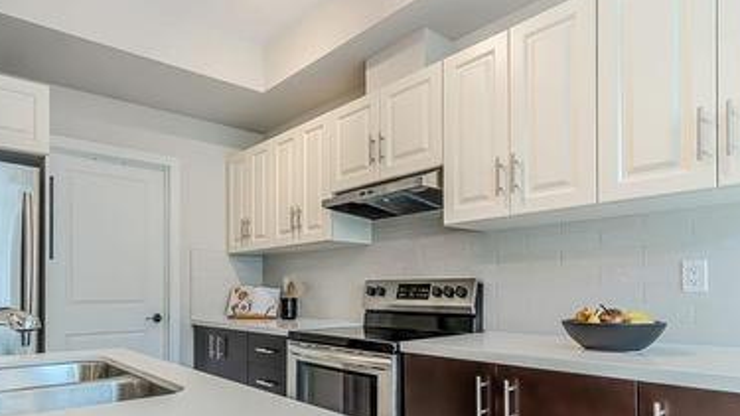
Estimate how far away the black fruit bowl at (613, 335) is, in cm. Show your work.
Edge pixels: (562, 325), (666, 326)
Physical size ≈ 33.7 cm
Size in pixels = √((666 - 562)² + (326 - 325)²) = 104 px
Focal length ≈ 500 px
Depth = focal length × physical size / size in pixels = 500 × 33.7 / 104 = 162.0 cm
